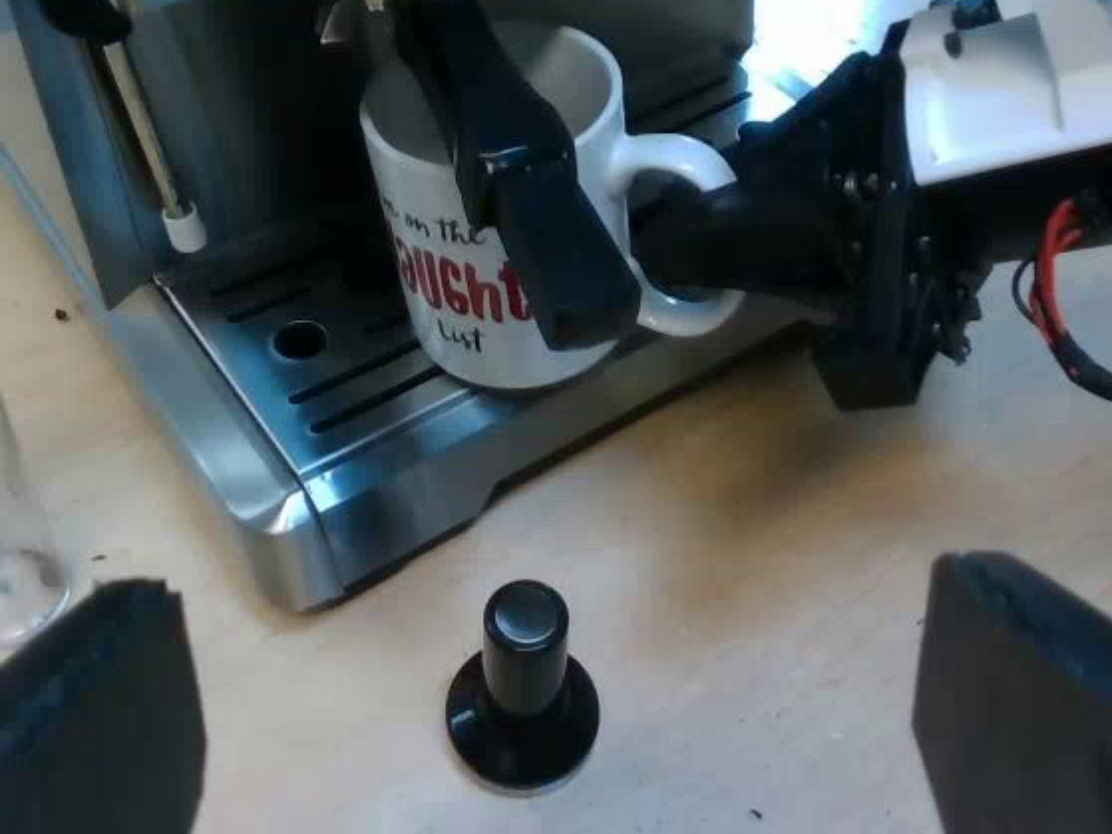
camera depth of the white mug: 37.2 centimeters
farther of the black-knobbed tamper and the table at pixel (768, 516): the table
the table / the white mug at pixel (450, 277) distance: 16.2 centimeters
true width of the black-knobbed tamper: 4.6 centimeters
